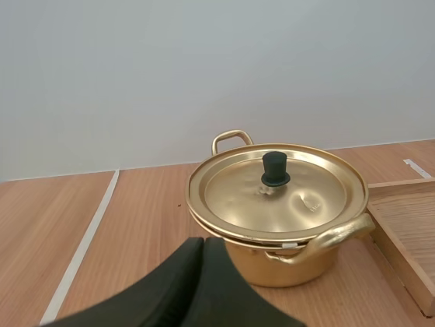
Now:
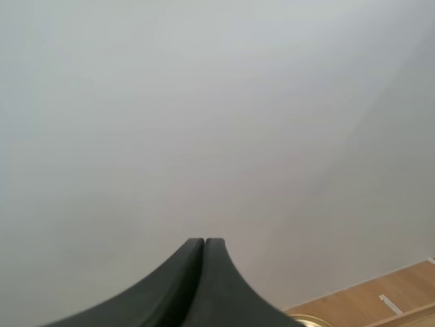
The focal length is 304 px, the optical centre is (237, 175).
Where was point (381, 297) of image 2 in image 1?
[406, 161]
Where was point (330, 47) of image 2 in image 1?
out of view
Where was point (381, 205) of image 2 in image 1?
out of view
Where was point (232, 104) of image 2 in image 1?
out of view
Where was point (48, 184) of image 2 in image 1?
out of view
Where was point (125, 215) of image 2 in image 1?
out of view
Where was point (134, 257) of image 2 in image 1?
[49, 7]
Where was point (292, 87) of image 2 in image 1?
out of view
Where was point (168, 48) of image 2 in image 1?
out of view
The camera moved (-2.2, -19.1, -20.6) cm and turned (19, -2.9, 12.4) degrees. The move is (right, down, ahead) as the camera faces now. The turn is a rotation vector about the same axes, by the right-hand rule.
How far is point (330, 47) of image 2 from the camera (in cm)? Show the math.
Same point in image 1: out of view, so can't triangulate
Estimated depth ~ 58.7 cm
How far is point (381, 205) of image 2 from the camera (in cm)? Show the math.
Same point in image 1: out of view, so can't triangulate
Estimated depth ~ 67.3 cm
